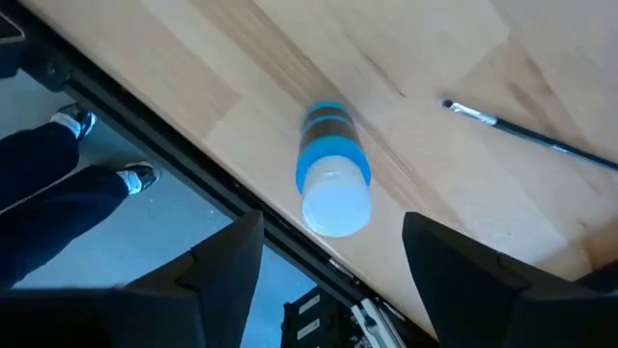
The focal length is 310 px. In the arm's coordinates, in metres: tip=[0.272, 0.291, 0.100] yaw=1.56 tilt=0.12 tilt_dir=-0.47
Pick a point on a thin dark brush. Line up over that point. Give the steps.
Thin dark brush: at (521, 132)
Going straight down, the gripper lands at: (336, 208)
Gap right in the image ≈ 0.124 m
Gap up in the image ≈ -0.003 m
Image right, in the arm's axes = (cos(yaw), sin(yaw)) = (cos(1.56), sin(1.56)) = (0.011, 1.000)
Image up, in the arm's axes = (-sin(yaw), cos(yaw)) = (-1.000, 0.011)
Move = gap right · image right + gap up · image up = 0.124 · (0.011, 1.000) + (-0.003) · (-1.000, 0.011) = (0.004, 0.124) m
New position = tip + move = (0.272, 0.291) + (0.004, 0.124) = (0.276, 0.415) m
Length of the move = √(0.004² + 0.124²) = 0.124 m
Lined up to begin with (within 0.02 m)? 0.124 ≥ 0.02, so no
